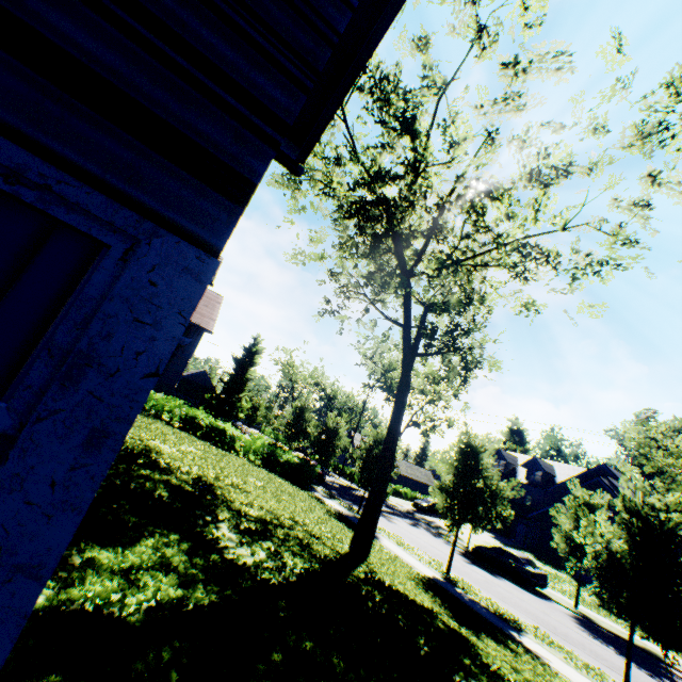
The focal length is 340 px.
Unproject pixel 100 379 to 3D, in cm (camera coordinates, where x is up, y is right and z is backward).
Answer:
(-9, -55, -78)

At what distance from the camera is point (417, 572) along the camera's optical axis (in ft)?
47.8

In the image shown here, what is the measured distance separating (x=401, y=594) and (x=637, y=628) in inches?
344

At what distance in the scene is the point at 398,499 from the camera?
48.2 m

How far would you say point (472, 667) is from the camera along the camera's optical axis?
21.2 ft

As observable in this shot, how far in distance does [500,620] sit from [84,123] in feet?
56.9

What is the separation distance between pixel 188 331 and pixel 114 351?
92.8 ft

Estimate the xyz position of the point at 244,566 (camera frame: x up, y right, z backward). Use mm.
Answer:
(-3927, -1680, -5941)

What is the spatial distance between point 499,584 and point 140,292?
24.9 m

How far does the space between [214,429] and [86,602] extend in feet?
69.4

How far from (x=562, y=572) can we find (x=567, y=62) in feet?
122

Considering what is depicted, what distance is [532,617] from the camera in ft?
49.8

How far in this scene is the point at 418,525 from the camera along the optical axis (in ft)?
98.3

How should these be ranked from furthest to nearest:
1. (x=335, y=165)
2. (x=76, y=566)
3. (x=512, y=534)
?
(x=512, y=534) > (x=335, y=165) > (x=76, y=566)

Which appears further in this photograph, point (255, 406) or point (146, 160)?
point (255, 406)

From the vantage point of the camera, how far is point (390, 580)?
10.5m

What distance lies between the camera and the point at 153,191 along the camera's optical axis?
875 mm

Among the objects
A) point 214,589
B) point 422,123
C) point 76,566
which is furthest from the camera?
point 422,123

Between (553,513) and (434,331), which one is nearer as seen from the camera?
(434,331)

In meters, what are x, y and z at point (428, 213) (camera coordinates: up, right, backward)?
(4.60, 3.18, -12.32)

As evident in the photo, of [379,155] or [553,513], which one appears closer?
[379,155]

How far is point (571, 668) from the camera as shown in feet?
35.1

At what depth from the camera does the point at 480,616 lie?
12.1m
